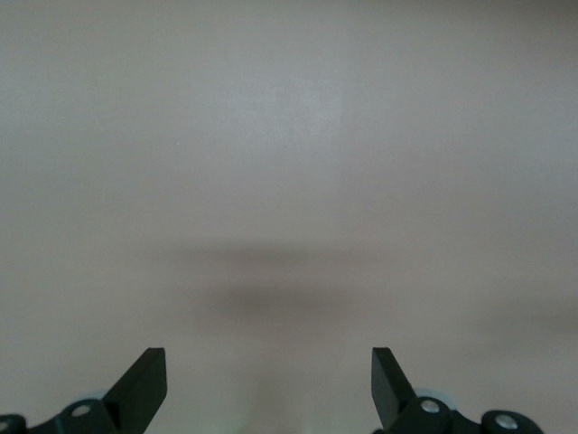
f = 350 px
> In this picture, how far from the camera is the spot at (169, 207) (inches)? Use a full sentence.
From the viewpoint of this photo, the spot at (169, 207) is 23.2 inches away.
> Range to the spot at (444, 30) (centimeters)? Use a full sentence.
The spot at (444, 30) lies at roughly 54.8 centimeters from the camera.
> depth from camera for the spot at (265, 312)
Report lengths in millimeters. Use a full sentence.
The spot at (265, 312) is at a depth of 627 millimeters.
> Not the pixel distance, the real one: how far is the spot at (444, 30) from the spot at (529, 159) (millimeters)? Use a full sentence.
In the real scene, the spot at (444, 30) and the spot at (529, 159) are separated by 258 millimeters, point to point.
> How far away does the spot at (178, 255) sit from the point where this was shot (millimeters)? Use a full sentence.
The spot at (178, 255) lies at roughly 605 millimeters from the camera.
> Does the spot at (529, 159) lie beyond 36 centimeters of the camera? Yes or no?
yes
